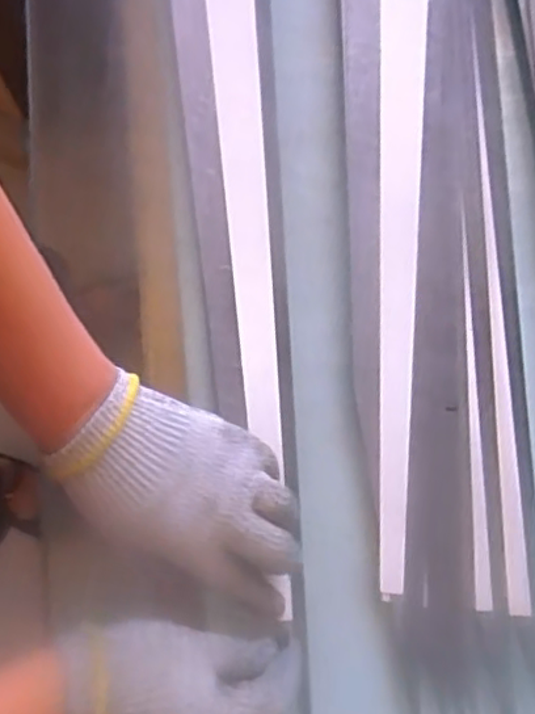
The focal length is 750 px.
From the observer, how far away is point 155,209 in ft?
1.629

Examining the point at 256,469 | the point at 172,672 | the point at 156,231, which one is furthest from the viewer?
the point at 156,231

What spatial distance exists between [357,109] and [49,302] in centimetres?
27.9

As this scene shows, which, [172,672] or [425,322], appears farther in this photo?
[425,322]

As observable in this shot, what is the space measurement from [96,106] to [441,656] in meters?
0.412

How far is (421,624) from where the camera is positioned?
47.3cm

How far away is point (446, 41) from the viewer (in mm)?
524

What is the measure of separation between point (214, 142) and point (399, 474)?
252mm

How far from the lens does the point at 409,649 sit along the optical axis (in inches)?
18.51

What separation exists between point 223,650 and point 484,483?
0.635 feet

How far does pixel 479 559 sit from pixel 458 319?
0.150m

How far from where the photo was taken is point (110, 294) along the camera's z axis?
1.613 feet

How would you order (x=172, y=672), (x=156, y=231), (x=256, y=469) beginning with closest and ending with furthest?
(x=172, y=672) → (x=256, y=469) → (x=156, y=231)

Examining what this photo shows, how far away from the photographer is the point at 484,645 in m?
0.468

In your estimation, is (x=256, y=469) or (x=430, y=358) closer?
(x=256, y=469)

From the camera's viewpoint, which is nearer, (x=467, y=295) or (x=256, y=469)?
(x=256, y=469)

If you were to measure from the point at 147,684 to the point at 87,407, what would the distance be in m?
0.137

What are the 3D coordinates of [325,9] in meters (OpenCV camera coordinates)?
(0.042, -0.253, 0.539)

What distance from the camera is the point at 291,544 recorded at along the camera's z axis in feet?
1.399

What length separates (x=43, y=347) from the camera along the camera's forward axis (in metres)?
0.368

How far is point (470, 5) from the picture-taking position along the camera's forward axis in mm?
521

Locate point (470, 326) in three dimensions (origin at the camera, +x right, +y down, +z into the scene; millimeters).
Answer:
(131, -22, 502)

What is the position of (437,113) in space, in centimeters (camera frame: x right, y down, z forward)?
(11.7, -17.0, 52.2)
